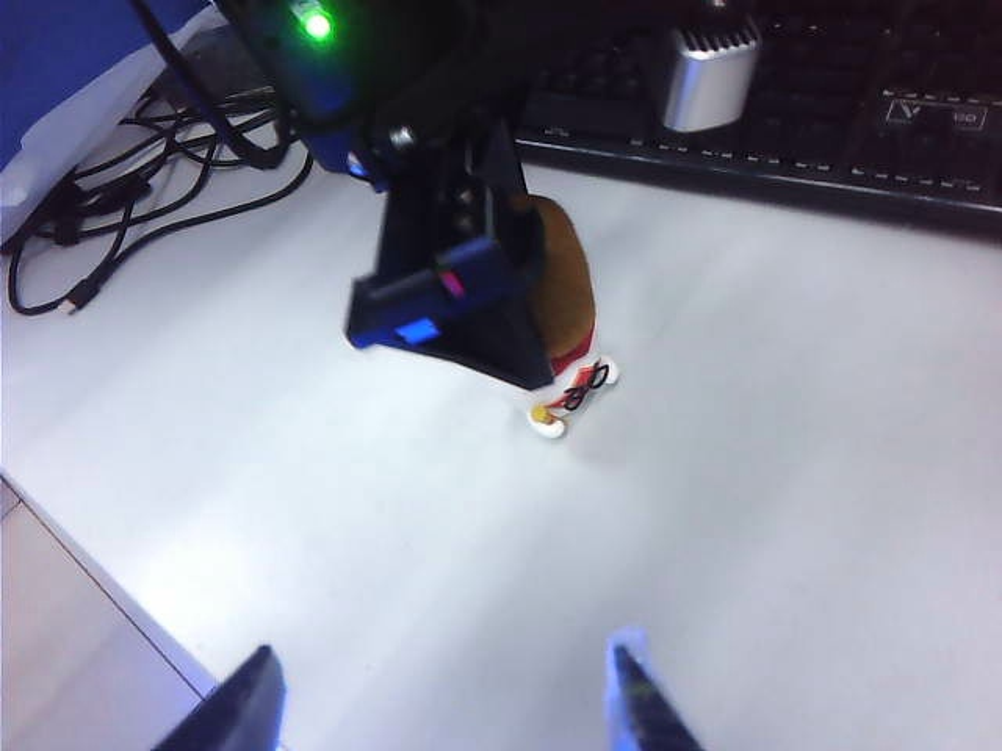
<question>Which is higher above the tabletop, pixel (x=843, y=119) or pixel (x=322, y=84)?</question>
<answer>Pixel (x=322, y=84)</answer>
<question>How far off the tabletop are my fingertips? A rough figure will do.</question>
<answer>18cm</answer>
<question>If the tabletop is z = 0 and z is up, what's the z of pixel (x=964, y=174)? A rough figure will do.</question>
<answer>3cm</answer>
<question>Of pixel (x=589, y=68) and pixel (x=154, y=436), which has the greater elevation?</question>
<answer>Pixel (x=589, y=68)</answer>
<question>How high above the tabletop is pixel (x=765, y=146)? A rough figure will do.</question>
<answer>3cm</answer>
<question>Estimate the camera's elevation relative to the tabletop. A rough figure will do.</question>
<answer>27cm</answer>
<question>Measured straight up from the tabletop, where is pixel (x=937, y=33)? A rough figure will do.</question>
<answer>5cm</answer>
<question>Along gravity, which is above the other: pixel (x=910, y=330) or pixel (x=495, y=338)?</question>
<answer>Pixel (x=495, y=338)</answer>
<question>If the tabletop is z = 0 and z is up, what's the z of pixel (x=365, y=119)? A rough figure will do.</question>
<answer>17cm</answer>
